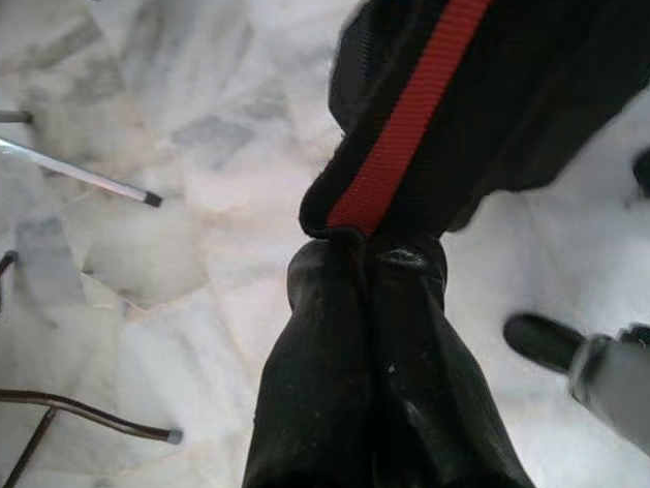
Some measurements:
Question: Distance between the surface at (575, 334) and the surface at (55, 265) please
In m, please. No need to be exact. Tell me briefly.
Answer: The distance is about 1.02 m.

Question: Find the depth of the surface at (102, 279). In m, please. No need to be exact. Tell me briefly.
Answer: I'd say 0.88 m.

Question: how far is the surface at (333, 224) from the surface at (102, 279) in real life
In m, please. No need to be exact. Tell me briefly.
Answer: Roughly 0.93 m in a straight line.

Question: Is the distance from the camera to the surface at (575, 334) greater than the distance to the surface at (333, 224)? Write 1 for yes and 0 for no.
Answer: 1

